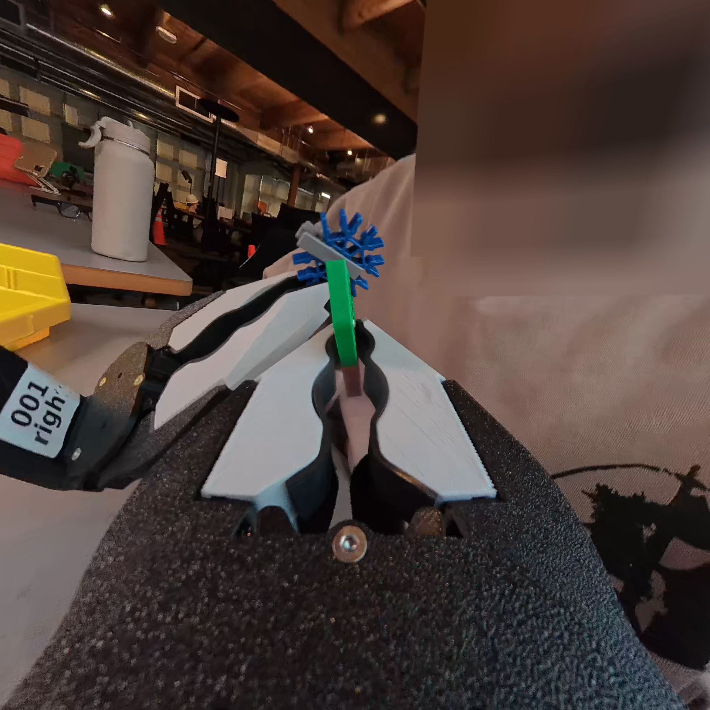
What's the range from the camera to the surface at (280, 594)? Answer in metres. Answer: 0.046 m
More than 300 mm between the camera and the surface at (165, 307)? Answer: Yes
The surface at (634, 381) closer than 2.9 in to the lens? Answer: No
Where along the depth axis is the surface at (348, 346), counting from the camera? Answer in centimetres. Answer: 11.3 cm
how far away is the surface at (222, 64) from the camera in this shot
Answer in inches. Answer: 182.4 in
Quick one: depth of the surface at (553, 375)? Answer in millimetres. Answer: 200 mm
